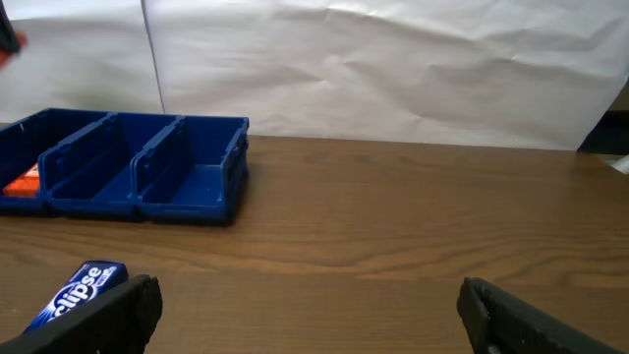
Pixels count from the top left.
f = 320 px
<question>Report the distance the tray seen at x=138, y=161 lies ahead of the fingertips along the gripper's heading. Use millimetres. Just the number.</question>
<answer>211</answer>
<question>How far left or right of the fingertips is the tray seen at x=138, y=161, in millimetres?</question>
<answer>left: 199</answer>
